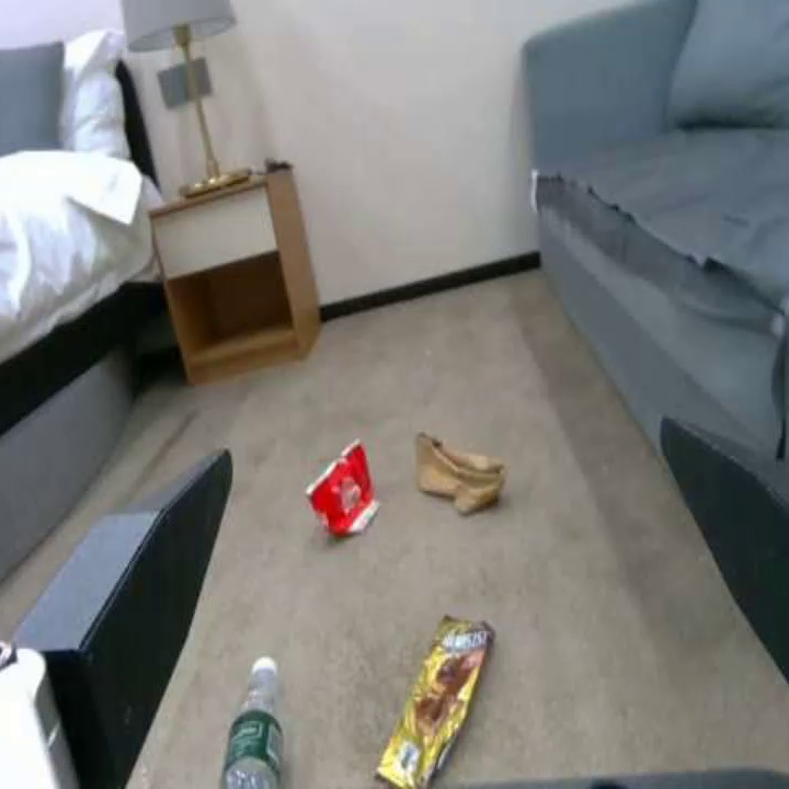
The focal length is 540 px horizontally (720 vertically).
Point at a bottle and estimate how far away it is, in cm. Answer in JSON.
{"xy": [247, 754], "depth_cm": 53.3}
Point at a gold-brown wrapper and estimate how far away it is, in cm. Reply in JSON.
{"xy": [429, 727], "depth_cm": 56.8}
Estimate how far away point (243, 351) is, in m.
1.743
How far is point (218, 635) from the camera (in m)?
0.786
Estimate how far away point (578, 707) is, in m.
0.566
